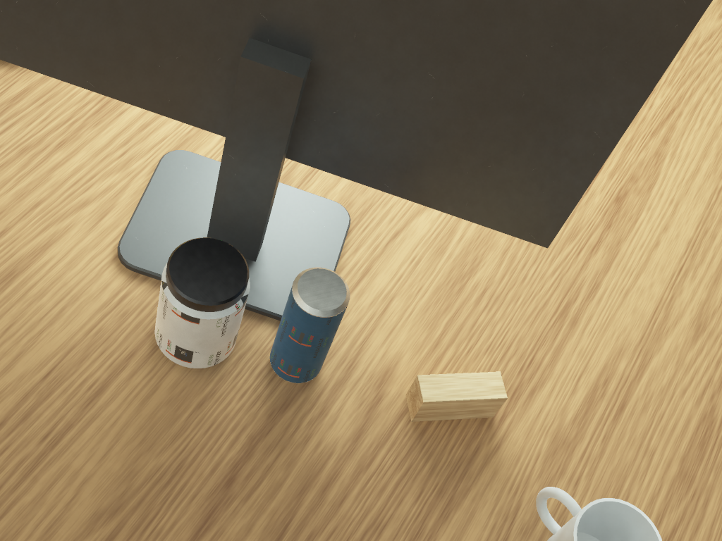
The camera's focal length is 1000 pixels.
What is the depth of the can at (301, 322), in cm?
91.1
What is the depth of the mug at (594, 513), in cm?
92.4
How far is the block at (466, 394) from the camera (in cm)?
99.0
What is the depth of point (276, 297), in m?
1.024
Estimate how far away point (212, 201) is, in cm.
107.3
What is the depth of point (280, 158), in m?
0.910
